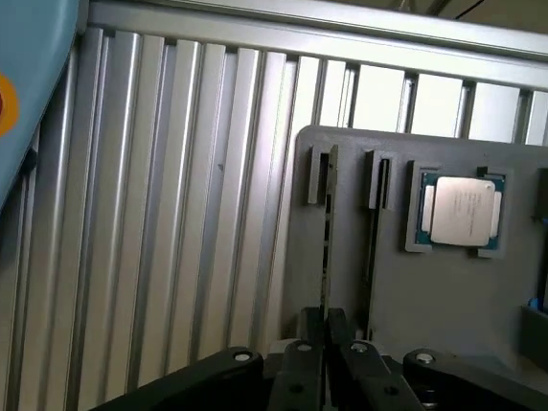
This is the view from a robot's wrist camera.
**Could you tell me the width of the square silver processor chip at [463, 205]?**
0.039 m

